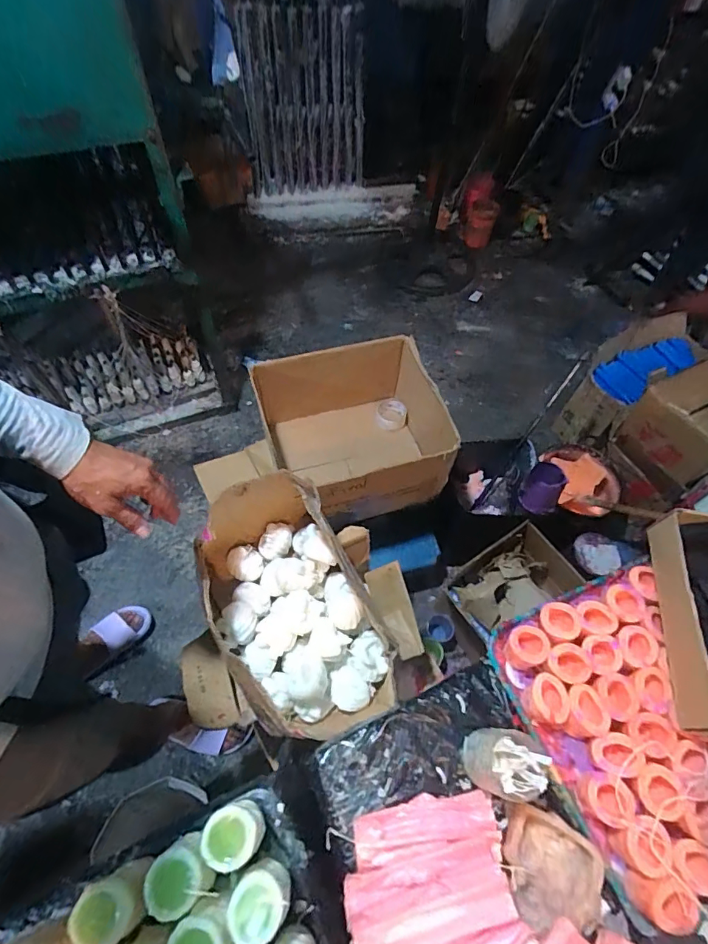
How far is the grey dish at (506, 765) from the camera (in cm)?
52.8
